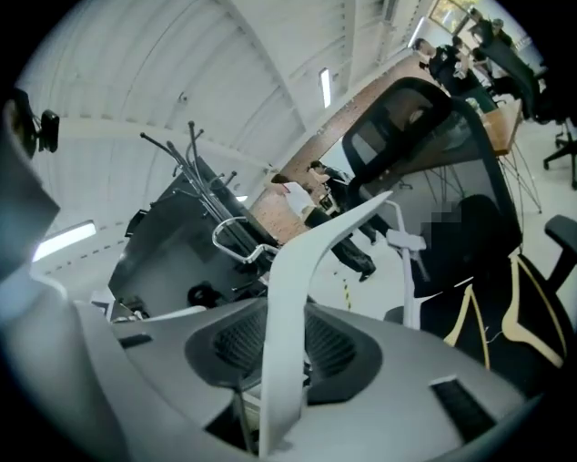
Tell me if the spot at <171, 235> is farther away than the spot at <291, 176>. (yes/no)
No.

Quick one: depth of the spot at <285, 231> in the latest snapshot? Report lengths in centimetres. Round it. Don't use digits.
Four hundred eighteen centimetres.

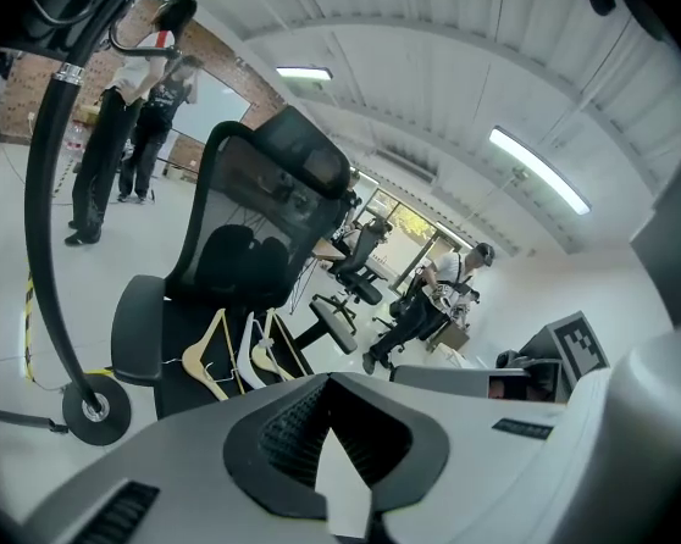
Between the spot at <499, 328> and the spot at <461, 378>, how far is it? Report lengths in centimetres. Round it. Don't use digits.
Four hundred forty-six centimetres.

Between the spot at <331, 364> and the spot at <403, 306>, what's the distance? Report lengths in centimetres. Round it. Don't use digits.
One hundred forty-two centimetres.

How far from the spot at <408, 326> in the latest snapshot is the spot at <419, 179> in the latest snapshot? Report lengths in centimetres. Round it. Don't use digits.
Three hundred twenty-one centimetres.

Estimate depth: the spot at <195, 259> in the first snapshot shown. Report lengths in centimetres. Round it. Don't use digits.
Sixty centimetres.

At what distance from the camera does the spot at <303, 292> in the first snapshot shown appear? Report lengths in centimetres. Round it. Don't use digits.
Eleven centimetres.

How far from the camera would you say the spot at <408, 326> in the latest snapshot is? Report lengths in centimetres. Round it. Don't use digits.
One hundred ninety-five centimetres.

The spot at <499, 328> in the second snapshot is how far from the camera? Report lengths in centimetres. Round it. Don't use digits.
Three hundred four centimetres.

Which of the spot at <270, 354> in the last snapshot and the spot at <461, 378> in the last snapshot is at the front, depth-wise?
The spot at <461, 378> in the last snapshot.

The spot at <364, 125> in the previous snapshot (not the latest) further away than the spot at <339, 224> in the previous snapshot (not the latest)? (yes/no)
Yes.

